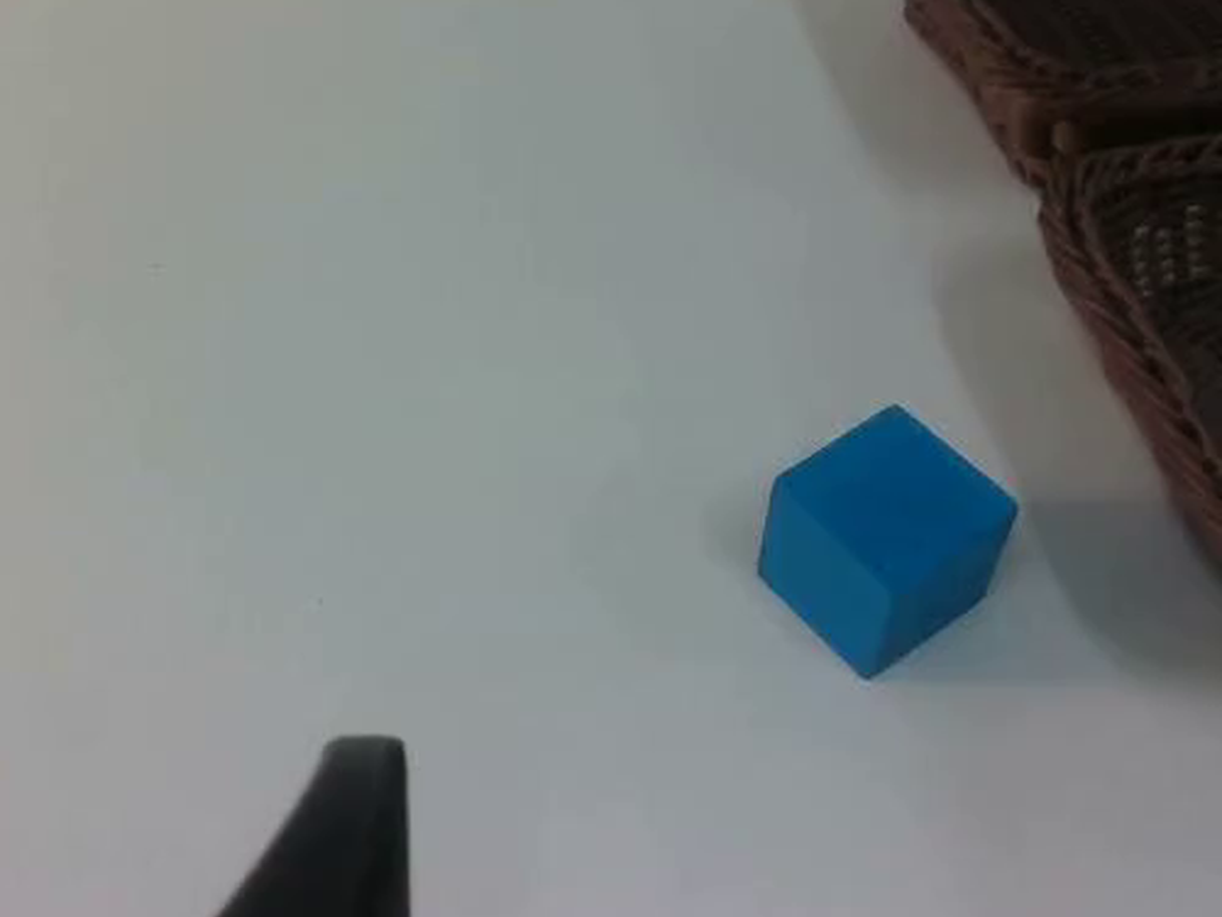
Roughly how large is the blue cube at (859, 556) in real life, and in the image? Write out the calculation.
Real span: about 6.6 cm
Endpoints: (801, 616), (958, 458)
Span in pixels = sqrt((958 - 801)^2 + (616 - 458)^2) = 223 px
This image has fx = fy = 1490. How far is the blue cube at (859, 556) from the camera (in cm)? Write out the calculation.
Depth = focal length * real span / span in pixels = 1490 * 6.6 / 223 = 44.1 cm
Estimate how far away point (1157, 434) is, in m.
0.42
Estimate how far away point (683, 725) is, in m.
0.44
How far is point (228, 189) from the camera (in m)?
0.60
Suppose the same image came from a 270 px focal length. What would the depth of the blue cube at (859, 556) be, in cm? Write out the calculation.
Depth = focal length * real span / span in pixels = 270 * 6.6 / 223 = 8.0 cm
